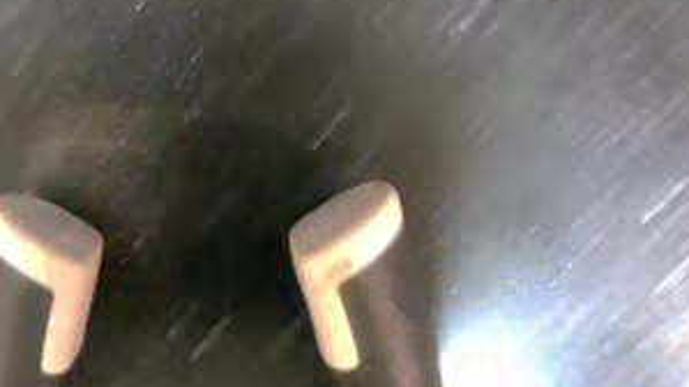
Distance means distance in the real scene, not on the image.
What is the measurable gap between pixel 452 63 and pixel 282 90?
0.065 ft

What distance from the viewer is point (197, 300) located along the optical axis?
0.091 m

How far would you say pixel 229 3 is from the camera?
0.284ft

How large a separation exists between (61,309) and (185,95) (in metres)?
0.029

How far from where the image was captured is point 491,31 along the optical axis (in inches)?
3.66

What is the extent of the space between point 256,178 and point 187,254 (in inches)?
0.49

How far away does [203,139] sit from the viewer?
8.8 centimetres

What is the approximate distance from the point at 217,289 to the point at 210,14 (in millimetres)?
32

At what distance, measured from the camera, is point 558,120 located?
0.096m

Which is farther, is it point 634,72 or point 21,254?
point 634,72

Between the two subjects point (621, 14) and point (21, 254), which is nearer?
point (21, 254)

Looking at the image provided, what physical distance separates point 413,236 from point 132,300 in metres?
0.035

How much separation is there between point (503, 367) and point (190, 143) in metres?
0.049

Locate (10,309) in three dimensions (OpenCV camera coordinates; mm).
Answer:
(-35, 12, 73)

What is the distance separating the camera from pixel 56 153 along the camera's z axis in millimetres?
85

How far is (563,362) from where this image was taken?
0.332ft

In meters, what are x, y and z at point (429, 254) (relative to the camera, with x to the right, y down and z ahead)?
(0.010, 0.008, 0.096)

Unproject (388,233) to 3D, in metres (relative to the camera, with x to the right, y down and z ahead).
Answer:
(0.004, 0.004, 0.078)

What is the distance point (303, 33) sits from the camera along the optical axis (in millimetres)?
89

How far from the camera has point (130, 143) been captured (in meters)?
0.086
